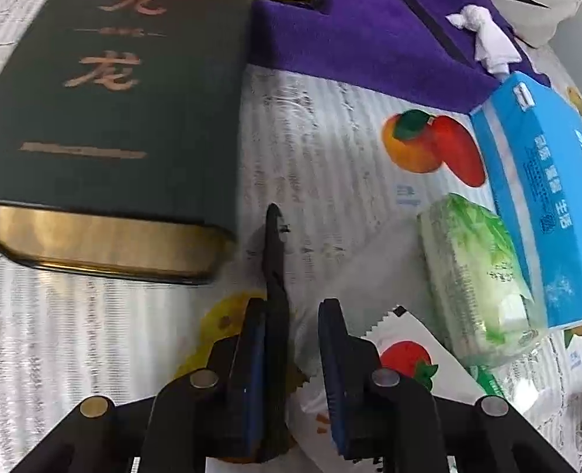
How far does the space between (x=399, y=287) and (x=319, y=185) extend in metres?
0.06

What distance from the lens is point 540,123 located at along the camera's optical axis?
6.47 inches

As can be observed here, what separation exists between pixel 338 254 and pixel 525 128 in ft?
0.47

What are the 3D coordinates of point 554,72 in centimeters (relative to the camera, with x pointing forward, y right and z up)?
(37.1, 37.8, 22.9)

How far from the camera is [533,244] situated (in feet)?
0.56

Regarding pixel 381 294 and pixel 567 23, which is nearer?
pixel 381 294

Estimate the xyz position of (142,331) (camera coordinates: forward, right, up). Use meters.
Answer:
(0.119, -0.053, -0.035)

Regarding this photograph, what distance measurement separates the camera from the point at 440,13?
275 millimetres

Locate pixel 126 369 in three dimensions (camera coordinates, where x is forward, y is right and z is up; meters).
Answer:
(0.112, -0.058, -0.048)

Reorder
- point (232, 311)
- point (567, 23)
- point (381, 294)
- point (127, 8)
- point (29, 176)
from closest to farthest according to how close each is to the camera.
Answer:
point (29, 176) → point (127, 8) → point (232, 311) → point (381, 294) → point (567, 23)

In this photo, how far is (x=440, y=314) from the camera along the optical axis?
0.15m

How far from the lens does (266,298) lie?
5.45 inches

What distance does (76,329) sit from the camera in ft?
0.36

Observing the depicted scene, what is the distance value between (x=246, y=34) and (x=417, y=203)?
122mm

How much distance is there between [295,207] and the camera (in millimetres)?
156

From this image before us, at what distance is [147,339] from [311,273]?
70 mm

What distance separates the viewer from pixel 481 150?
216mm

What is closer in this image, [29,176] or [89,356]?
[29,176]

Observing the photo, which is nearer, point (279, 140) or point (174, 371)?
point (174, 371)

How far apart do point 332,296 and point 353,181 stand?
0.06m

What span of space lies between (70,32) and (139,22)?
0.072 feet

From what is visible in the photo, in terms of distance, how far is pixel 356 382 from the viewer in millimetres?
79

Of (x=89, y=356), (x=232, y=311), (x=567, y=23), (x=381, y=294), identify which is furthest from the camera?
(x=567, y=23)
